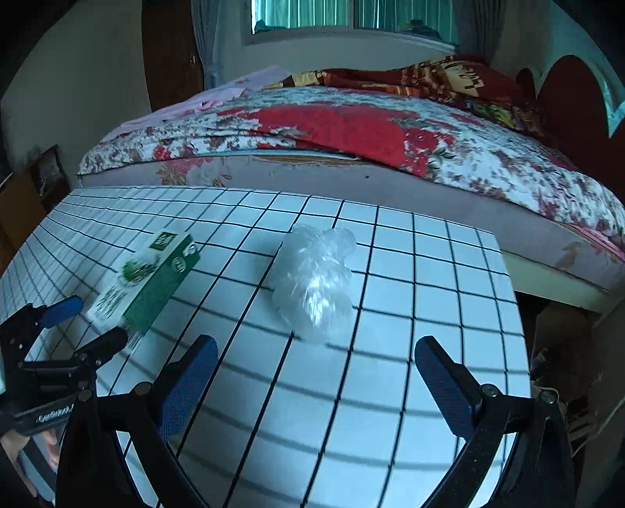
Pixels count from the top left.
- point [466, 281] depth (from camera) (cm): 20.5
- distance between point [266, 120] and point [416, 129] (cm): 25.0
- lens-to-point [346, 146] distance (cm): 31.5
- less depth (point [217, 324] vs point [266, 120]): point [217, 324]
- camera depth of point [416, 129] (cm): 30.9
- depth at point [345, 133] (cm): 31.9
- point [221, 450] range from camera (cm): 11.7
